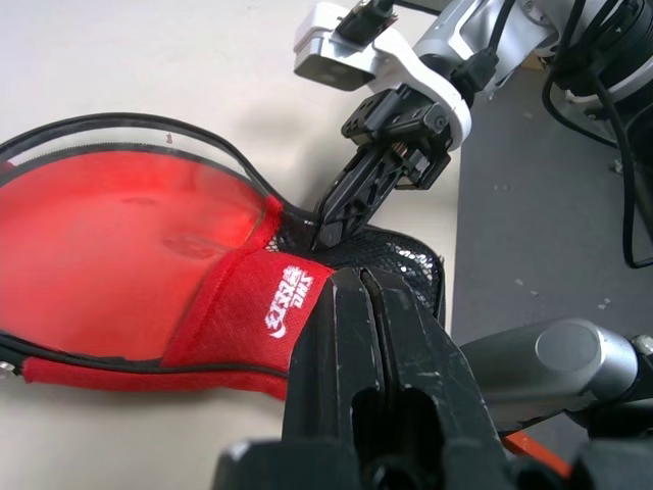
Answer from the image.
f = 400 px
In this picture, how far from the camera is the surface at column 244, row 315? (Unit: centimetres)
21.6

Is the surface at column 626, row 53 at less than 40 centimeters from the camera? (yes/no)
yes

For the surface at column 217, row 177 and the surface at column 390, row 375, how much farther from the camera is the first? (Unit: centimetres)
22.1

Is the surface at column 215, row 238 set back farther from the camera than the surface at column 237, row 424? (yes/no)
yes

